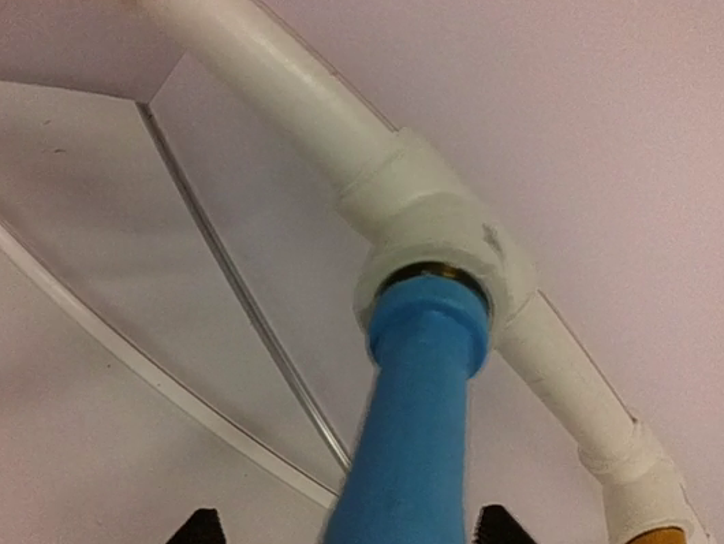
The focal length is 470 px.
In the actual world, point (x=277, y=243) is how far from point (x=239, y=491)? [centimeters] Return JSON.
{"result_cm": 35.3}
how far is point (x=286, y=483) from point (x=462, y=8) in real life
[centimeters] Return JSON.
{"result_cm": 62.0}
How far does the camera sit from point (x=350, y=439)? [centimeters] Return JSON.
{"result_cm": 64.4}
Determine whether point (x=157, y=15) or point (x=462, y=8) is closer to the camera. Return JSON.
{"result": "point (x=157, y=15)"}
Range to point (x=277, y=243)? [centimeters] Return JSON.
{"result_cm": 67.8}
